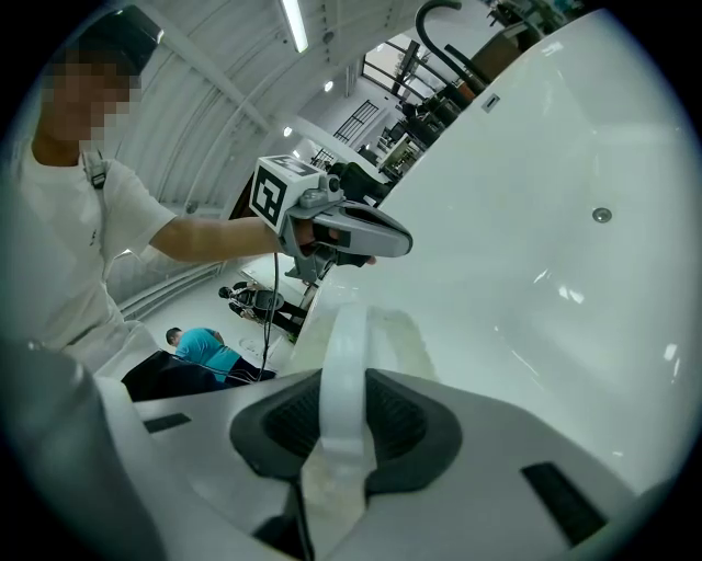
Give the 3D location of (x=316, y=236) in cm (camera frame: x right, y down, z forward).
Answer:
(-4.3, -6.2, 19.2)

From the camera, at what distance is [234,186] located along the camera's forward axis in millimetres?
2271

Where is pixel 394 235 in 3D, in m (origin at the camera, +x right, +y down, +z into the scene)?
(0.045, -0.056, 0.168)

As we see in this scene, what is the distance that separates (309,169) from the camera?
0.187 meters

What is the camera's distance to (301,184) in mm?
165

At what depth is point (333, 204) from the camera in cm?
19.7

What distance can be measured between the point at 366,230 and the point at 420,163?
319mm

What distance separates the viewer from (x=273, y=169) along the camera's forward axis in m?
0.149

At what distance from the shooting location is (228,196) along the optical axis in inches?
91.70

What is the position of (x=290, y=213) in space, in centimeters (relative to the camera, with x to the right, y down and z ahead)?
(-6.8, -8.3, 16.8)

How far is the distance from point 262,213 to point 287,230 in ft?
0.149

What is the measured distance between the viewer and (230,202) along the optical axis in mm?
2406

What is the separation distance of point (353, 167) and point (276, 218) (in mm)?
1838

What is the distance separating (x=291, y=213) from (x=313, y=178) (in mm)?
55

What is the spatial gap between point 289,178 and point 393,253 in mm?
139

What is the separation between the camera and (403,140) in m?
1.979

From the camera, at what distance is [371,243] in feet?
0.564
